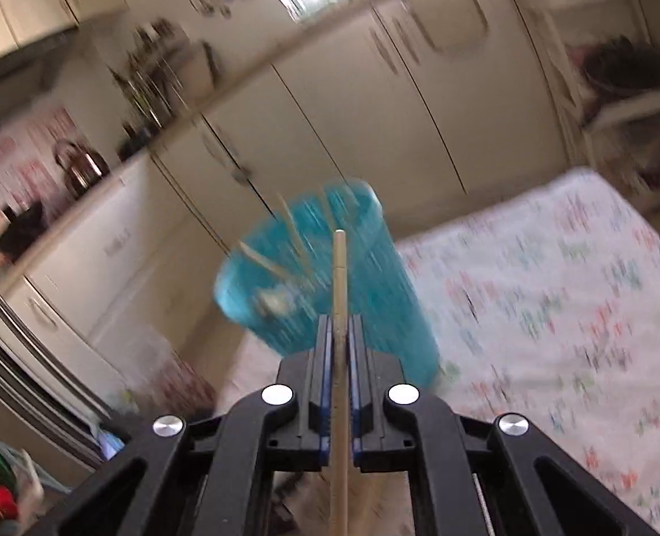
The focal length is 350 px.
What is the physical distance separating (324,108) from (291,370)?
105.9cm

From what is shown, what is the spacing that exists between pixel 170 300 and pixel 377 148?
99.9 centimetres

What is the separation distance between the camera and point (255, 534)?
0.156 ft

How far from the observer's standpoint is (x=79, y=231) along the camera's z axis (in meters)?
1.038

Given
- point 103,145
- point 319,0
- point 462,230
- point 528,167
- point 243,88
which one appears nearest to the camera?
point 462,230

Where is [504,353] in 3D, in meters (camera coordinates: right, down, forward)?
(0.140, 0.071, 0.253)

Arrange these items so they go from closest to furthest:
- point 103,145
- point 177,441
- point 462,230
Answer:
point 177,441 → point 462,230 → point 103,145

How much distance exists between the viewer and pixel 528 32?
25.79 inches

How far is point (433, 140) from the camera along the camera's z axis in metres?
0.983

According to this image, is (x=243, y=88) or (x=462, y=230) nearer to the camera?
(x=462, y=230)

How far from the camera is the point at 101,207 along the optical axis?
1.127 metres

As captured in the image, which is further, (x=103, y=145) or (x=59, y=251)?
(x=103, y=145)

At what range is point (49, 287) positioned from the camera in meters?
0.912

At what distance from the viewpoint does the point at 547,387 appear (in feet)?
0.685

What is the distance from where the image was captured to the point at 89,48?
1414 millimetres

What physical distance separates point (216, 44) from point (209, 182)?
759 mm

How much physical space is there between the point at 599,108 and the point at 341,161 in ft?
2.674

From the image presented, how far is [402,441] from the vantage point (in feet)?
0.234

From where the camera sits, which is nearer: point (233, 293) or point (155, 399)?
point (233, 293)

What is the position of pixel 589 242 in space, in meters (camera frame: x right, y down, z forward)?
(0.247, -0.020, 0.267)

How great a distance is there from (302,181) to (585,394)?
3.810 feet

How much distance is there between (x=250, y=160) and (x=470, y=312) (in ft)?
3.641

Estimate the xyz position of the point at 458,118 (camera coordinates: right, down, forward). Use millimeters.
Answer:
(374, -430, 904)
